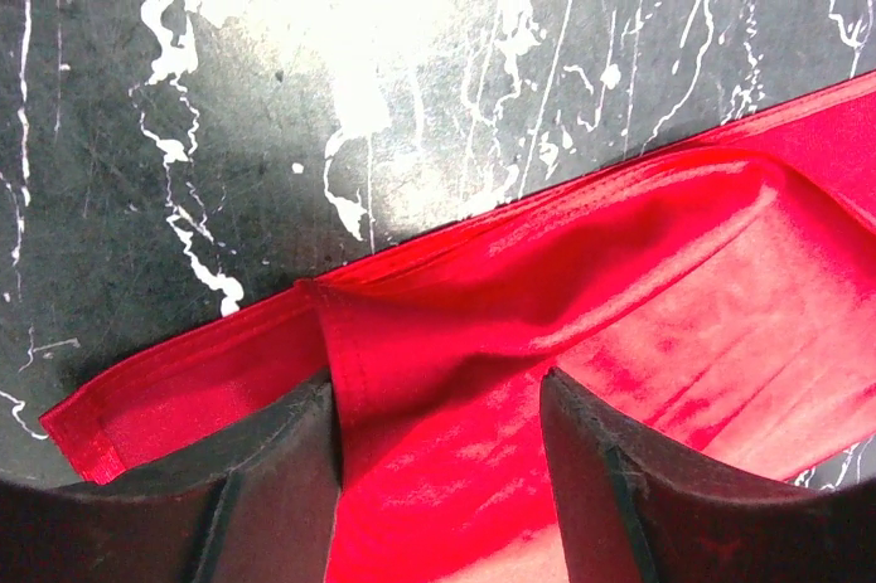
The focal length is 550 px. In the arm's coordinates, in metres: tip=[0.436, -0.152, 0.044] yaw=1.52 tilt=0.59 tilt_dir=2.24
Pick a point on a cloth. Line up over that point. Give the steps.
Cloth: at (731, 276)
Where the gripper would land: (419, 343)
Offset right in the image ≈ 0.146 m
Offset up in the image ≈ -0.011 m, ignoring height (the point only appears above the landing spot because of the viewpoint)
Image right, in the arm's axes = (cos(yaw), sin(yaw)) = (cos(1.52), sin(1.52)) = (0.051, 0.999)
Image up, in the arm's axes = (-sin(yaw), cos(yaw)) = (-0.999, 0.051)
Move = offset right * image right + offset up * image up = 0.146 * (0.051, 0.999) + (-0.011) * (-0.999, 0.051) = (0.018, 0.145) m
Target = tip + move = (0.436, -0.152) + (0.018, 0.145) = (0.454, -0.007) m
Length of the move = sqrt(0.018^2 + 0.145^2) = 0.146 m
Lined up already (within 0.02 m)? 0.146 >= 0.02, so no
